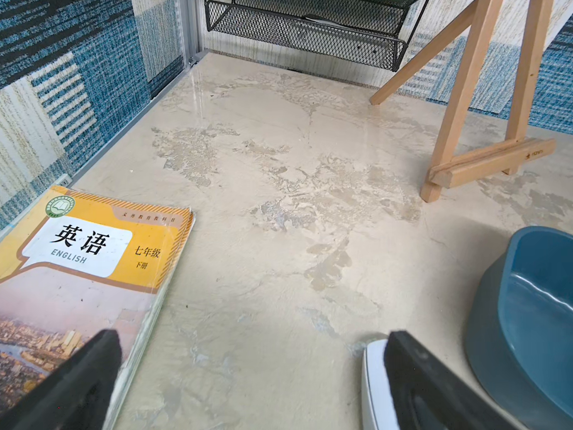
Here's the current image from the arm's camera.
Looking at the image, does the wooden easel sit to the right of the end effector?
Yes.
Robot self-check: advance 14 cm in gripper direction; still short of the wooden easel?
Yes.
